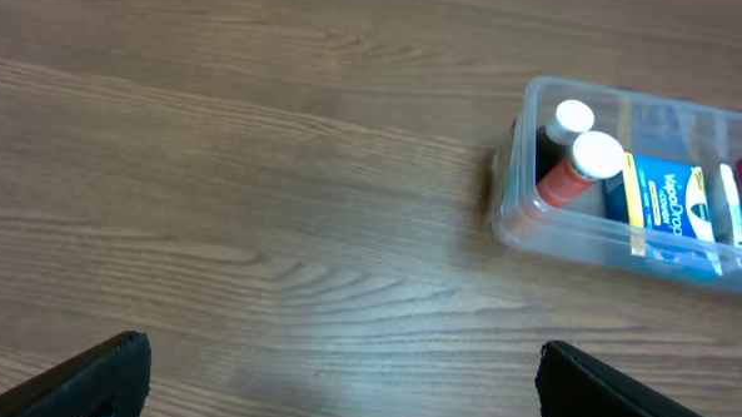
> Should you shift left or right to be lined up with the container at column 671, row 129?
Right
> How far should the end effector advance along its axis to be level with the container? Round it.
Approx. 11 in
